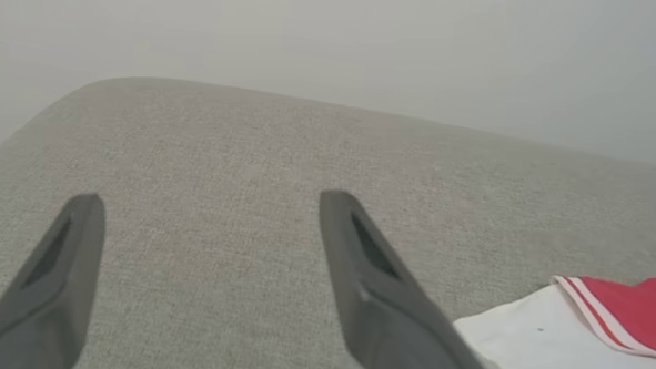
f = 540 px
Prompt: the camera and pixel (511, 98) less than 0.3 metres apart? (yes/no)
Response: No.

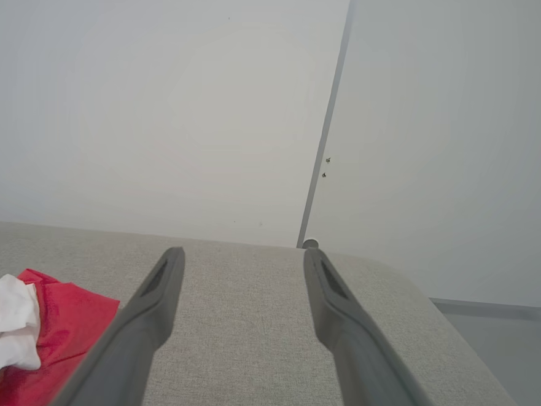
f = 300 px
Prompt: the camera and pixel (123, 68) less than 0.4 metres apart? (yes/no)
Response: No.

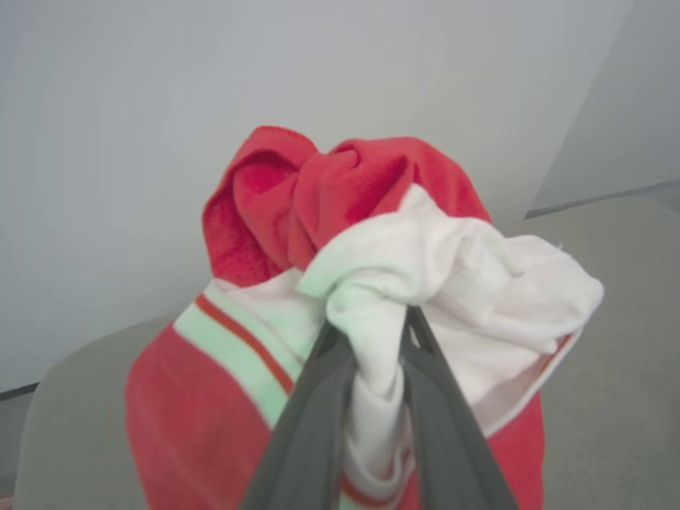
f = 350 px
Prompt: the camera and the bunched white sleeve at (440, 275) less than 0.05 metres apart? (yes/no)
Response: No.

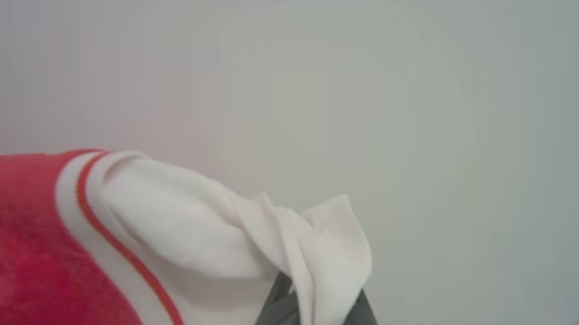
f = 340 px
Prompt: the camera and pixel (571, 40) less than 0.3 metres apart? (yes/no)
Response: Yes.

